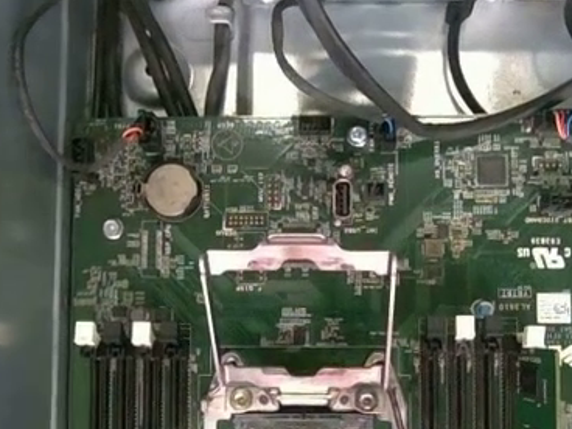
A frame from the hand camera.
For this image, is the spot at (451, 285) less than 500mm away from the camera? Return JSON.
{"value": true}
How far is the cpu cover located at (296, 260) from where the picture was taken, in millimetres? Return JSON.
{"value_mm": 232}
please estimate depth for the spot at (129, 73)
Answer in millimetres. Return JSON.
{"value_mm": 269}
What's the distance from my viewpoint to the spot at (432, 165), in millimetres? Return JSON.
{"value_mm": 238}
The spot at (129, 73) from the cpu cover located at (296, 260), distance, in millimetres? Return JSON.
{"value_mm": 109}
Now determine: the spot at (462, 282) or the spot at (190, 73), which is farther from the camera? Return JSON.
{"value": "spot at (190, 73)"}
